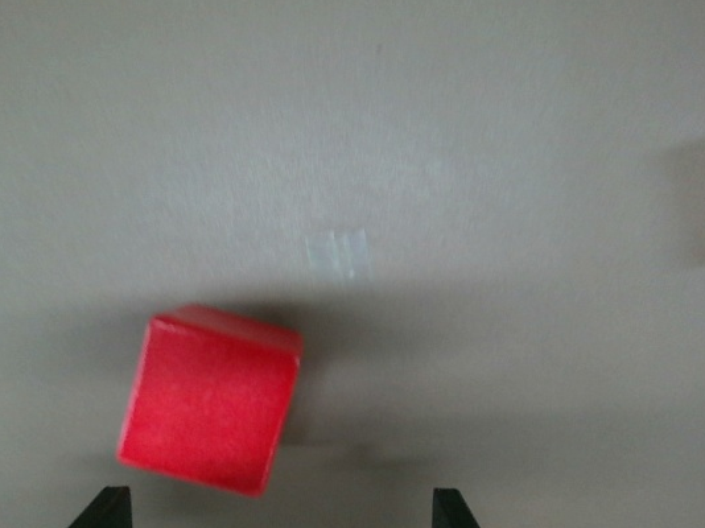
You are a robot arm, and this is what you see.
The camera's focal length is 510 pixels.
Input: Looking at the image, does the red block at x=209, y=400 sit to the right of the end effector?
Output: no
